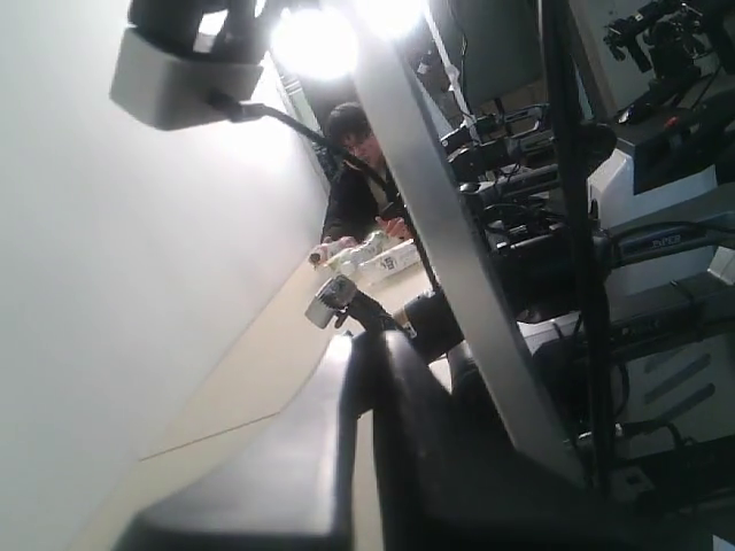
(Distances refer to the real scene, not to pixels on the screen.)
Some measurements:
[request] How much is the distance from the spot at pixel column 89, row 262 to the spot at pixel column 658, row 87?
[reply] 1.48 m
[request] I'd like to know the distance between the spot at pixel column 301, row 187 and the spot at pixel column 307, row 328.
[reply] 1.17 m
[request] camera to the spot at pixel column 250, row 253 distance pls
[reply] 1.79 m
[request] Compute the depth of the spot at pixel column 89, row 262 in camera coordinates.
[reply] 1.13 m
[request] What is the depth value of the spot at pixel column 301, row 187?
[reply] 2.44 m
